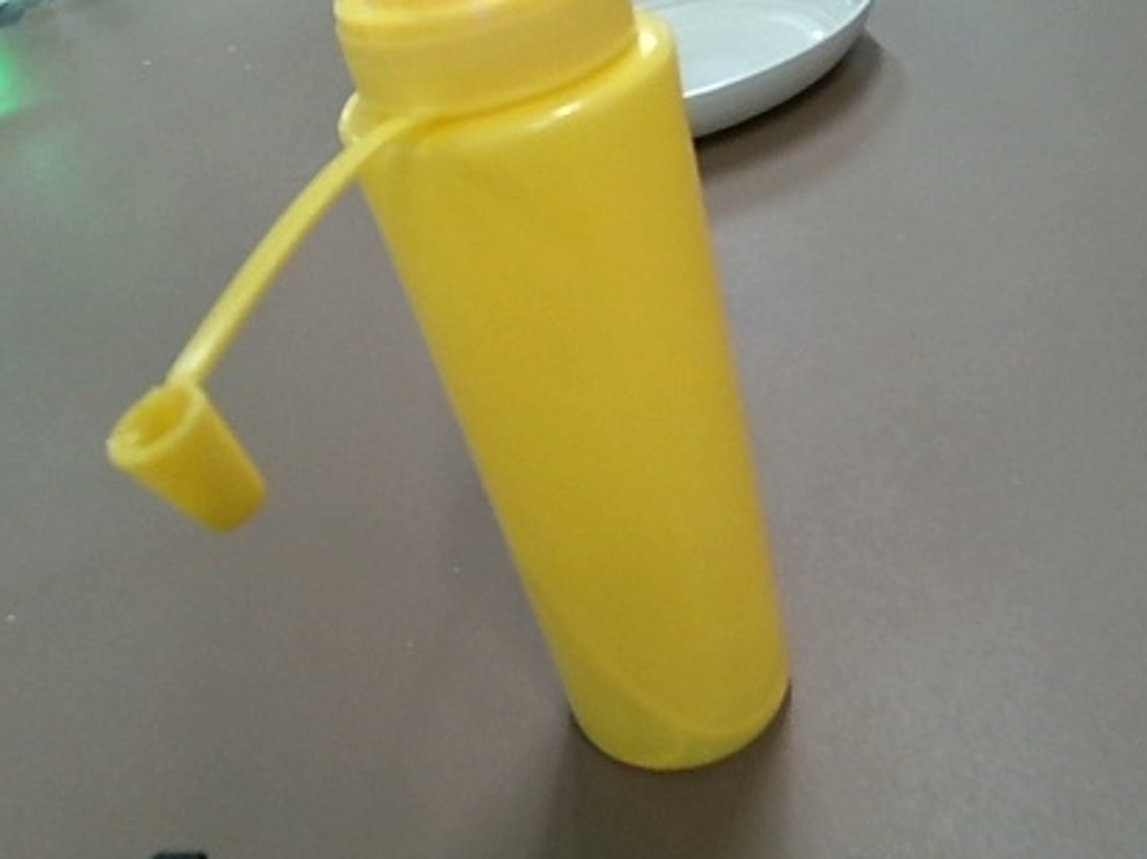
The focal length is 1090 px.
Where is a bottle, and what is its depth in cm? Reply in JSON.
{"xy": [541, 216], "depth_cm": 13.8}
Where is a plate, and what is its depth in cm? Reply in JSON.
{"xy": [765, 9], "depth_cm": 50.6}
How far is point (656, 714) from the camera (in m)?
0.205
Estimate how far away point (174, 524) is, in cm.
32.1
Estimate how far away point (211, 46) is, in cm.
75.0
